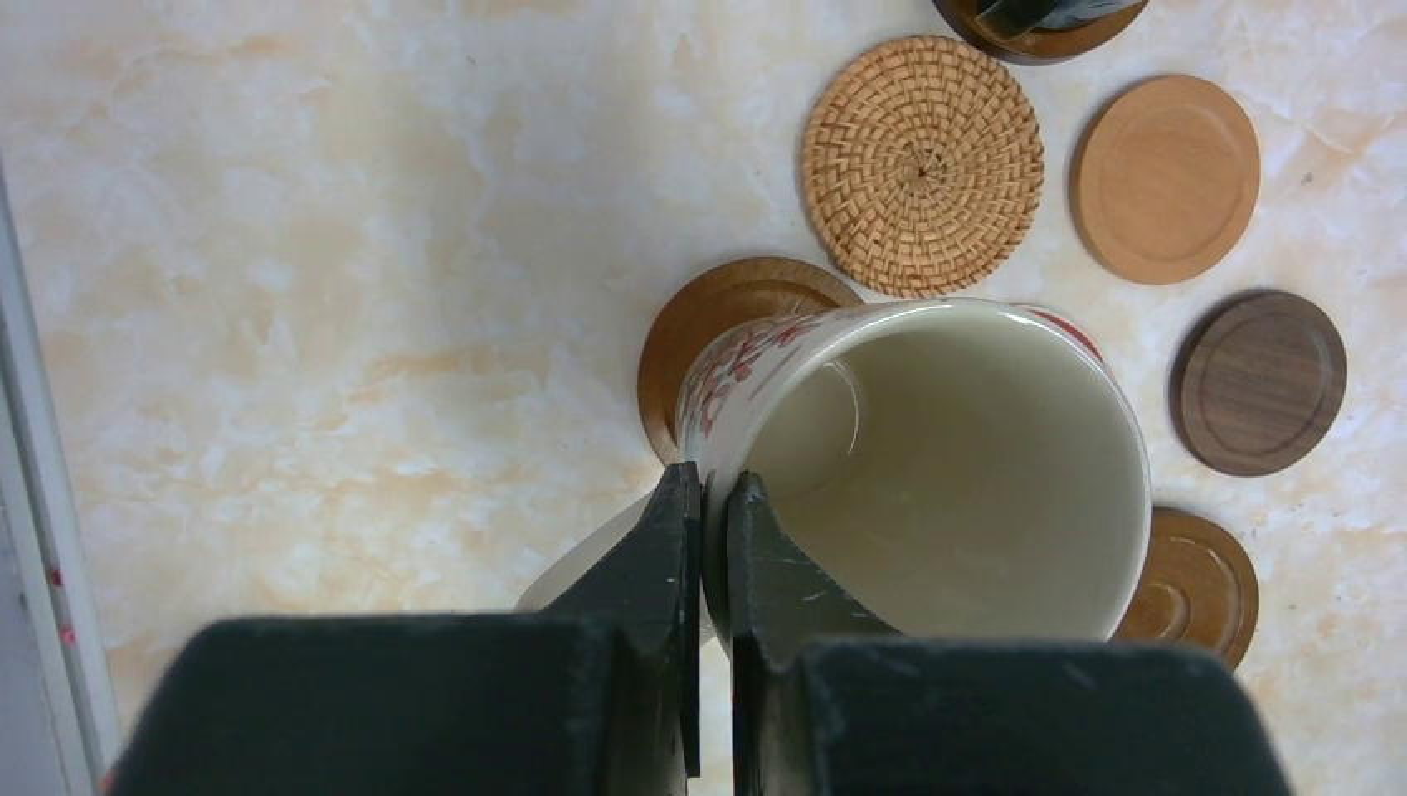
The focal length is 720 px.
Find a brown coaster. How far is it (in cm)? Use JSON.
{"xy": [921, 148], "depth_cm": 30.2}
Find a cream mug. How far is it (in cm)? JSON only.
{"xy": [929, 423], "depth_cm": 20.5}
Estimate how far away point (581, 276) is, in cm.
29.8
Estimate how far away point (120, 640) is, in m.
0.297
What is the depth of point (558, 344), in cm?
30.1
